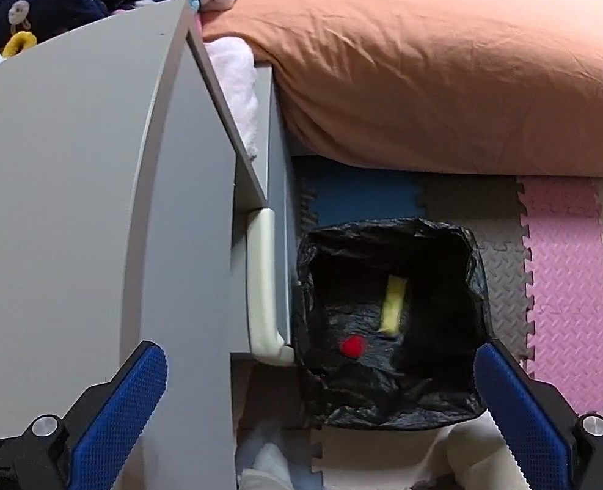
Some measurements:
Quick one: depth of the spot at pixel (256, 289)? No need to be exact.
About 0.46 meters.
Quick one: depth of the spot at pixel (129, 441)? No need to be exact.
About 0.08 meters.
Quick one: depth of the spot at pixel (500, 305)? No need to be exact.
About 0.83 meters.
Quick one: depth of the spot at pixel (444, 24)? No need to be exact.
About 0.56 meters.
Quick one: depth of the spot at pixel (355, 160)? No need to be exact.
About 0.83 meters.
